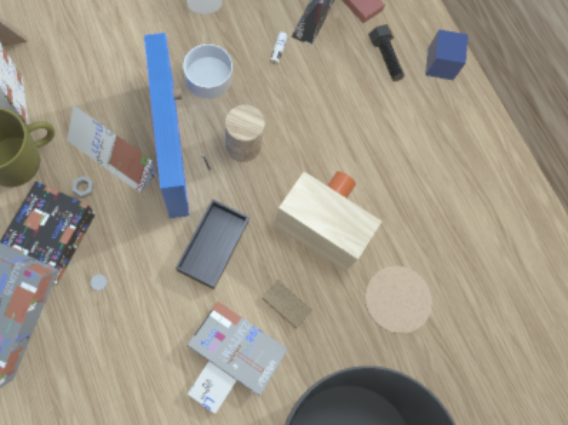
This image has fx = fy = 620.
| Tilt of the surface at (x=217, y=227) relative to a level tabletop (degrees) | 0 |
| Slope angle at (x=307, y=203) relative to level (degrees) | 0 |
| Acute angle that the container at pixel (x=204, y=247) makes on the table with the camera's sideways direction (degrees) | 65 |
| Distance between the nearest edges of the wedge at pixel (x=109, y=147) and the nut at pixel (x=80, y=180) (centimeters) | 2.8 |
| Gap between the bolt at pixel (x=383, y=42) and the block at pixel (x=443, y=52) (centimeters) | 3.8 |
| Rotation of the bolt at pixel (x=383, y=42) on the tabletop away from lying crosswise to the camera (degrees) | 73 |
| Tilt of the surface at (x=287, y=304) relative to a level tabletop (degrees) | 0 |
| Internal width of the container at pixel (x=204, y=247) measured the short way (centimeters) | 5.0 |
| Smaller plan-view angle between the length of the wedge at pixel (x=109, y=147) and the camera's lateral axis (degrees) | 34 |
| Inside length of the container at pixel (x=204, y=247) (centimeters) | 10.0 |
